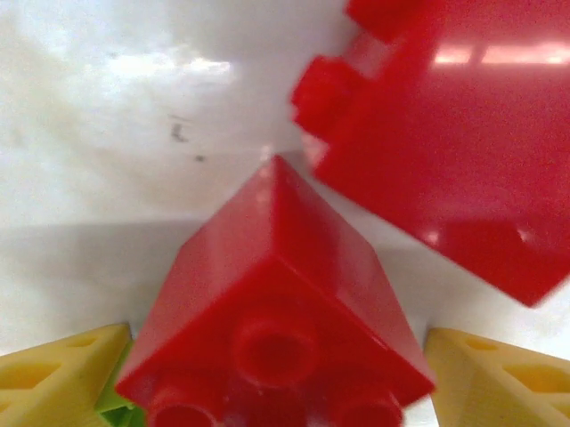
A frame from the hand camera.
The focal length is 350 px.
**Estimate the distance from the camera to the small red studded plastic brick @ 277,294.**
Depth: 4.8 cm.

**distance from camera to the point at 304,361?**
Approximately 4.8 cm.

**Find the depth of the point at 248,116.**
I'd estimate 6.8 cm.

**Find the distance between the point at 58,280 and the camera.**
8.5 cm from the camera.

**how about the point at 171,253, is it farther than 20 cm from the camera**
no

